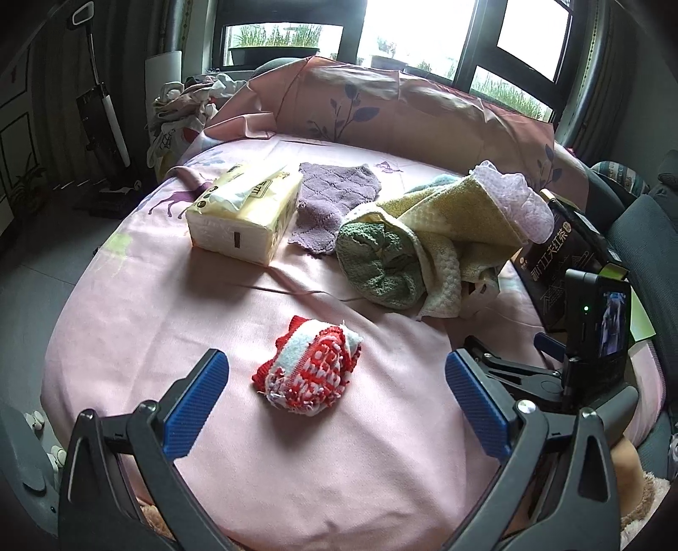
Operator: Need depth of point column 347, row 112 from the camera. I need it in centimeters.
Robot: roughly 53.9 cm
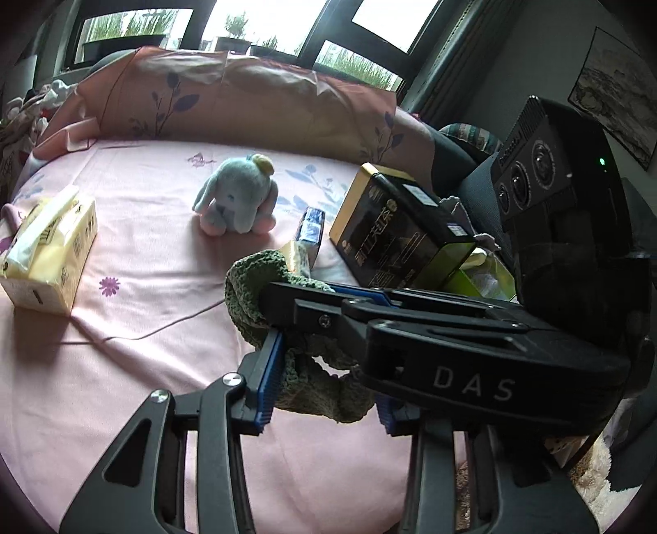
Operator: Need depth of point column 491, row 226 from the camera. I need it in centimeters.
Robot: roughly 77.0 cm
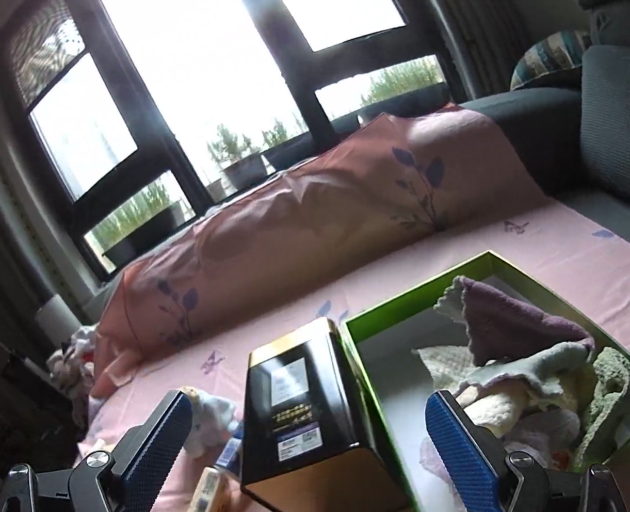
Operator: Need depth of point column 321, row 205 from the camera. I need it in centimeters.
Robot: roughly 64.4 cm
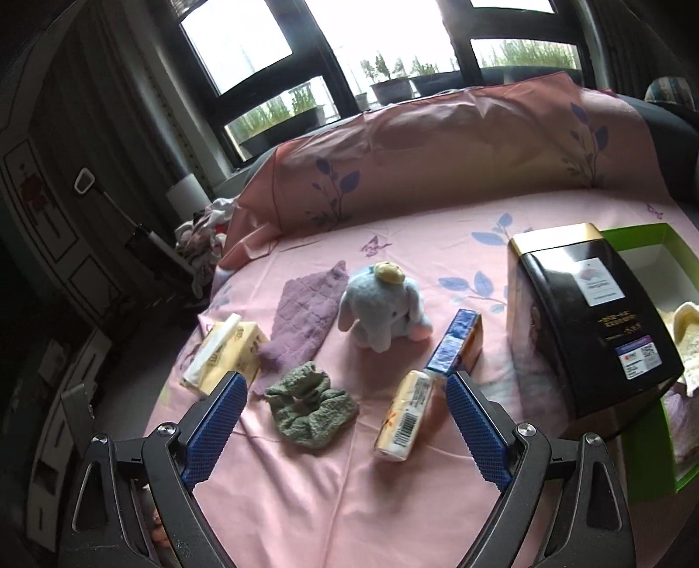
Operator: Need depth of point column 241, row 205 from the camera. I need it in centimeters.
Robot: roughly 62.7 cm
